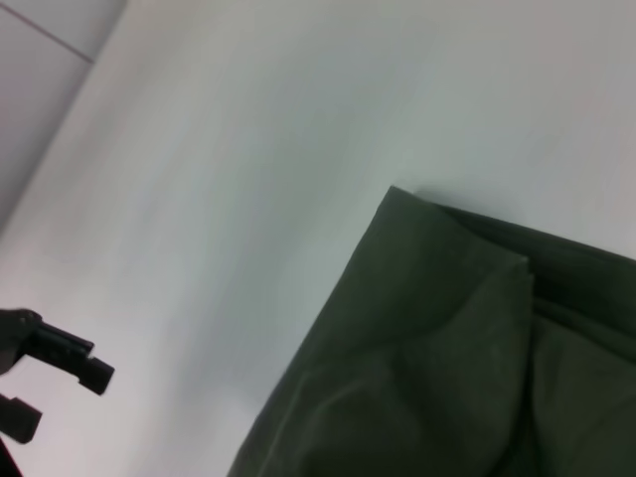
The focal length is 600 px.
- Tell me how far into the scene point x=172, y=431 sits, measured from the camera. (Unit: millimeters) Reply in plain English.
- The camera depth at point x=172, y=431 is 455 mm.
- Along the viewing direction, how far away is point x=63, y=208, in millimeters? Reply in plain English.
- The distance between the lens and point x=63, y=208 is 678 mm.
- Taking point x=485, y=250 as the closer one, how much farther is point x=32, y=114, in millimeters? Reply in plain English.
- In this image, point x=32, y=114 is behind point x=485, y=250 by roughly 401 mm.
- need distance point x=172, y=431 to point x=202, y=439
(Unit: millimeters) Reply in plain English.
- distance from point x=172, y=431 to point x=202, y=439 is roughly 35 mm
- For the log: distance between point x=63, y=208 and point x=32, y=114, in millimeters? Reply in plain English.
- The straight-line distance between point x=63, y=208 and point x=32, y=114 is 151 mm.
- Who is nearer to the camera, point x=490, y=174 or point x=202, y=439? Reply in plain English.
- The nearer to the camera, of point x=490, y=174 and point x=202, y=439, is point x=490, y=174.
